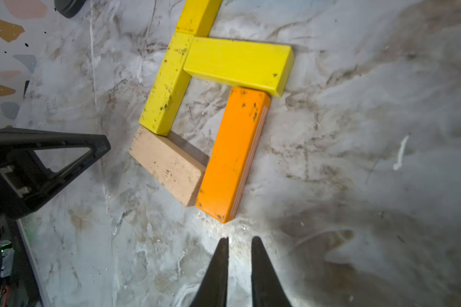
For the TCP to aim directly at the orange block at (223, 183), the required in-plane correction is 1.3 centimeters left and 0.9 centimeters up.
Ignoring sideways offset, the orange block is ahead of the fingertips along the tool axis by 3.8 centimeters.
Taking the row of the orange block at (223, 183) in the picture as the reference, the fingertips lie below it.
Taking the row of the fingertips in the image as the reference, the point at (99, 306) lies below it.
